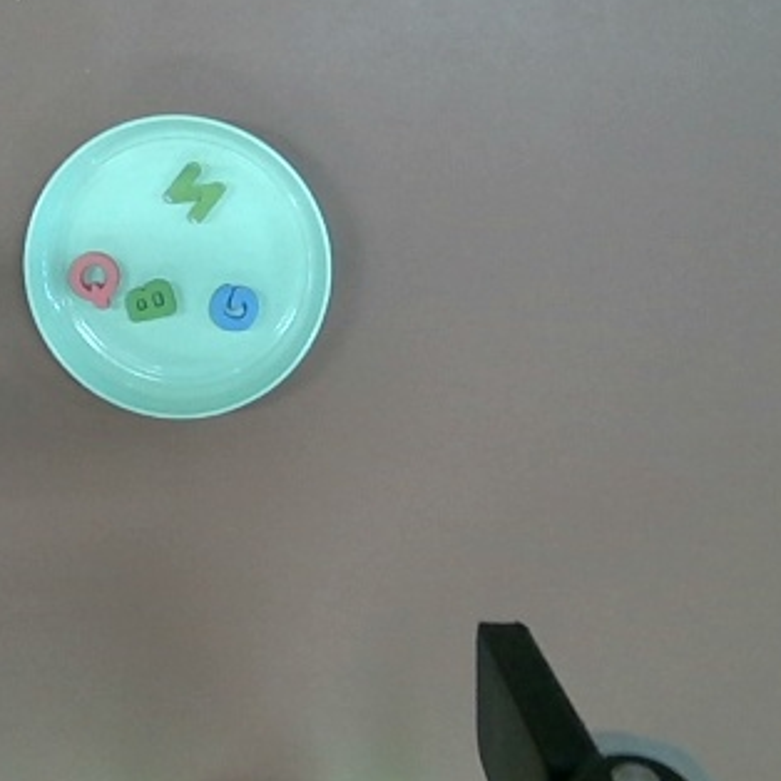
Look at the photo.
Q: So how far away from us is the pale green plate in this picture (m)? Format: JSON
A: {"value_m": 0.629}
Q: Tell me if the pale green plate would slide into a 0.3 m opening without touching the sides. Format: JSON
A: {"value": true}
